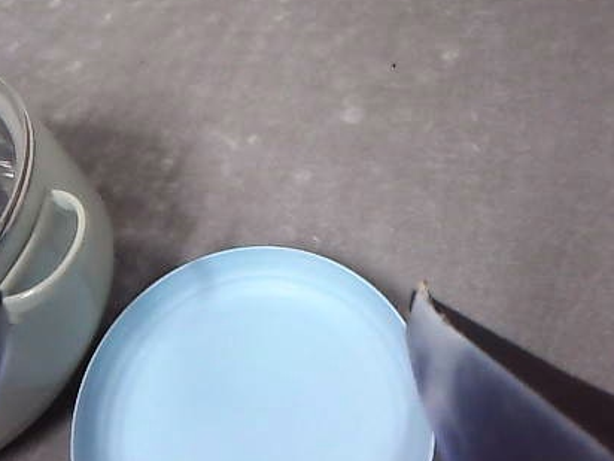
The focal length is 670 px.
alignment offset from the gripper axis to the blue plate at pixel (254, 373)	27 millimeters right; 177 millimeters down.
